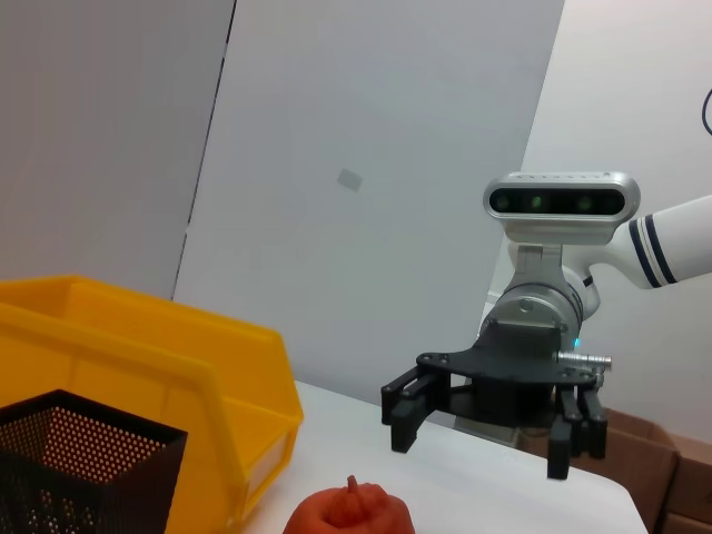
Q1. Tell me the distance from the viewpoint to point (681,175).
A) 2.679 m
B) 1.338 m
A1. A

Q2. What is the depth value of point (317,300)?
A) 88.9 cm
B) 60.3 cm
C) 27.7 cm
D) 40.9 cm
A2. A

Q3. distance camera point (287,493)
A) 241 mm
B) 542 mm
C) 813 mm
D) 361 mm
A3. B

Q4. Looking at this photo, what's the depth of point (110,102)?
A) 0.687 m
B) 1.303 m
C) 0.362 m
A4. A

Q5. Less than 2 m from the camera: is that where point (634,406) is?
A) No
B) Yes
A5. A

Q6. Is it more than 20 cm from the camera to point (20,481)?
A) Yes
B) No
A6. A

